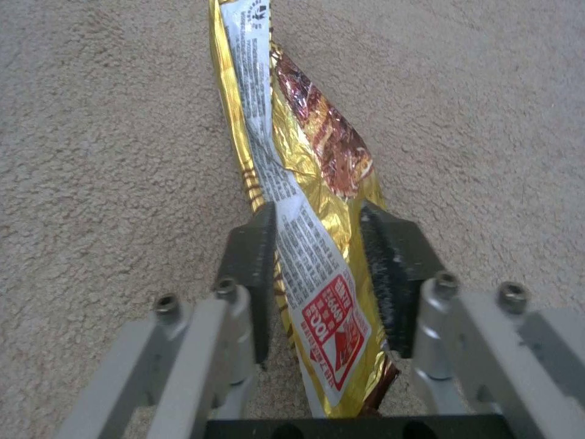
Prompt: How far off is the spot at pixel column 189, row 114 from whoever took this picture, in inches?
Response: Close to 7.6 inches.

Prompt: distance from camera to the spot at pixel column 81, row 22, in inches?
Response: Estimated at 8.1 inches.

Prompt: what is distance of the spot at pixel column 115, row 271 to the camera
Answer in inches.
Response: It's 5.9 inches away.

